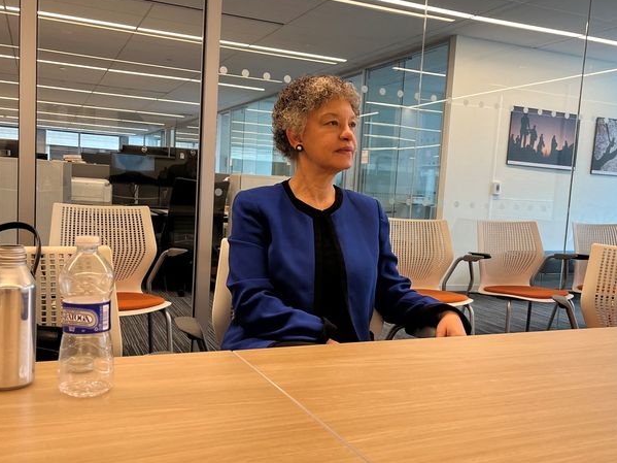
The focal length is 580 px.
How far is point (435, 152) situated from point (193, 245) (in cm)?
269

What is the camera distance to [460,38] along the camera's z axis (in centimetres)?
571

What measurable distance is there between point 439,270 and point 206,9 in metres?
2.16

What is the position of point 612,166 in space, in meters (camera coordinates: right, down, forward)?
(3.35, -0.72, 6.36)

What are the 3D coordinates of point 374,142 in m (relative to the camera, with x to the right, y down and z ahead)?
(0.62, -0.83, 5.47)

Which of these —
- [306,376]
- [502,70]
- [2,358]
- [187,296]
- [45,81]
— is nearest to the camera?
[2,358]

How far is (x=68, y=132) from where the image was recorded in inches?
158

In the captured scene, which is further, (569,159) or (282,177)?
(569,159)

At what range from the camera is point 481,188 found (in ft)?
19.8

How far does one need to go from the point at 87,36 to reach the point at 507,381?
3940mm

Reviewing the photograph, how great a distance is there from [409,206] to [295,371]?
15.8 ft

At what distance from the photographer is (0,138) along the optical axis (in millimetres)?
3782

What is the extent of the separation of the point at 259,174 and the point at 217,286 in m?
2.91

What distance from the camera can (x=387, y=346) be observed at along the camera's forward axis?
131cm

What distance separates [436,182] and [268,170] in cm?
194

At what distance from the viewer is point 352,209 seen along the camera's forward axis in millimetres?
1869

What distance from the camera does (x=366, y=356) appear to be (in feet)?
4.03

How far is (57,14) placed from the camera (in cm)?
394

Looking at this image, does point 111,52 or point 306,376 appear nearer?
point 306,376

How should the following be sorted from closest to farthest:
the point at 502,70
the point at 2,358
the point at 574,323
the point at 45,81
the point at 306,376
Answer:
the point at 2,358
the point at 306,376
the point at 574,323
the point at 45,81
the point at 502,70

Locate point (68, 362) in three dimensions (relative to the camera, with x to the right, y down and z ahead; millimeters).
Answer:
(-407, 222, 996)

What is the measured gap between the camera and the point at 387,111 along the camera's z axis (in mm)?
5355

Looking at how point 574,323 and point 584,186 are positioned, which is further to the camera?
point 584,186
